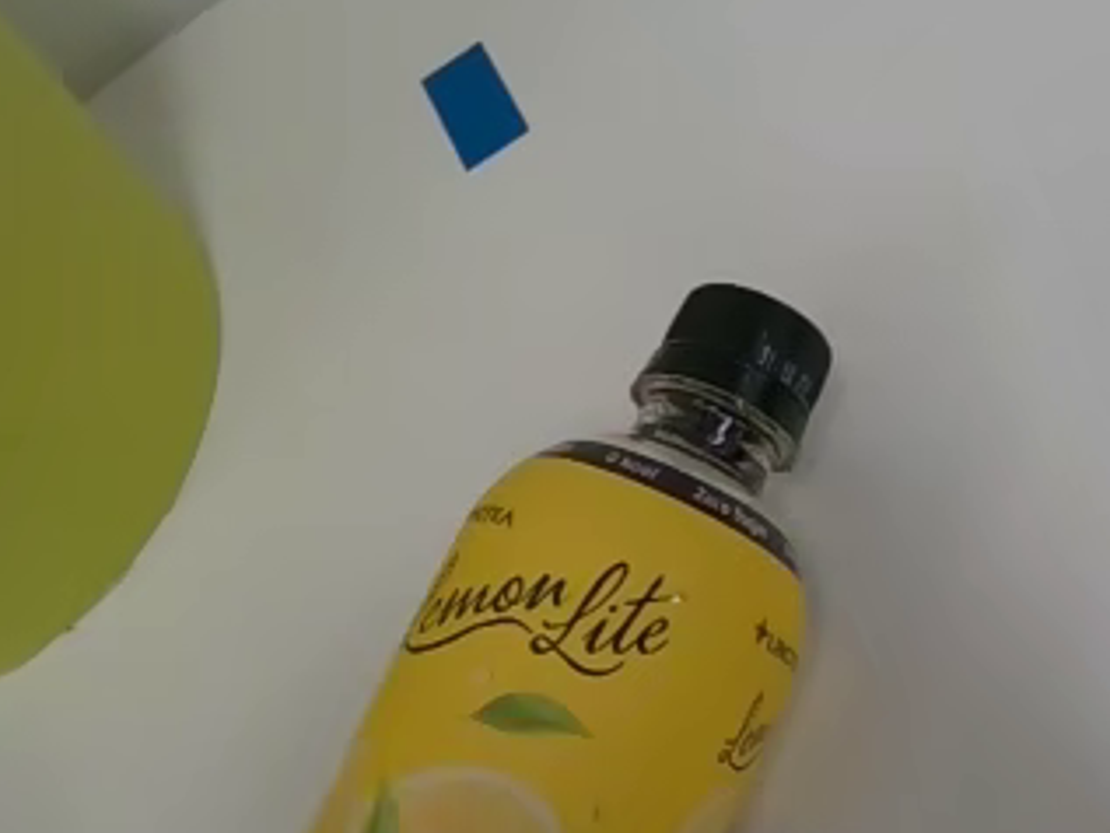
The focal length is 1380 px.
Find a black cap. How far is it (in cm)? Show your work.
Pixel: (782, 365)
Edges: (667, 337), (820, 384)
Apparent size = √((820 - 667)² + (384 - 337)²) = 160 px
Actual size ≈ 2.9 cm
Distance = focal length × actual size / apparent size = 1380 × 2.9 / 160 = 25.0 cm
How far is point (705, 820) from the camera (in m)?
0.219
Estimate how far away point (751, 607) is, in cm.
21.9
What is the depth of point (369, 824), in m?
0.206
